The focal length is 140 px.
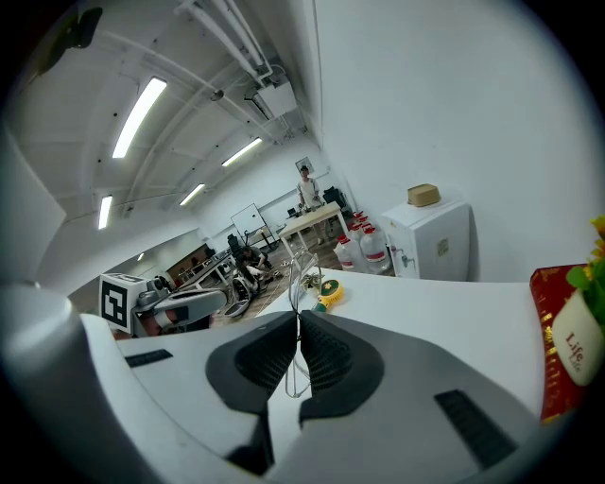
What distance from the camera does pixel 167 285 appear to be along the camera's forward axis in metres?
4.242

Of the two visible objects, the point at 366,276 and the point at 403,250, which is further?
the point at 403,250

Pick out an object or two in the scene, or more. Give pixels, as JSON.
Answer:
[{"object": "wire glasses", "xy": [299, 284]}]

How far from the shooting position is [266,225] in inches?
207.29

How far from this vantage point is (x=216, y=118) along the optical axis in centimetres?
238.9

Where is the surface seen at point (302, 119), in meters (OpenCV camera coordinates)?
(0.101, -3.667, 3.604)

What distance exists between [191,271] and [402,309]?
6.671 m

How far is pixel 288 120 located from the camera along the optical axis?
3427 millimetres

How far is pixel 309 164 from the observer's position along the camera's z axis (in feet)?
15.198

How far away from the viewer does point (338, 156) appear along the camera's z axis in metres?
2.340

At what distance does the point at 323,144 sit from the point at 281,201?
2533mm

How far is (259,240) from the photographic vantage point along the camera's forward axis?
5.103 m

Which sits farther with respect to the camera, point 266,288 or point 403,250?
point 266,288

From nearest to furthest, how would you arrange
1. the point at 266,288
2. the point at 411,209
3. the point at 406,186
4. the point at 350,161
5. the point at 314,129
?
the point at 411,209 → the point at 406,186 → the point at 350,161 → the point at 266,288 → the point at 314,129

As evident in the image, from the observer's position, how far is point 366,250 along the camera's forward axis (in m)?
1.508

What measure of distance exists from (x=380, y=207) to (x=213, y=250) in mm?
6303

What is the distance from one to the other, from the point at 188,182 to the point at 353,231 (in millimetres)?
5555

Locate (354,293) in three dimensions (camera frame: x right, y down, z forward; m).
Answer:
(0.172, 0.163, 0.407)
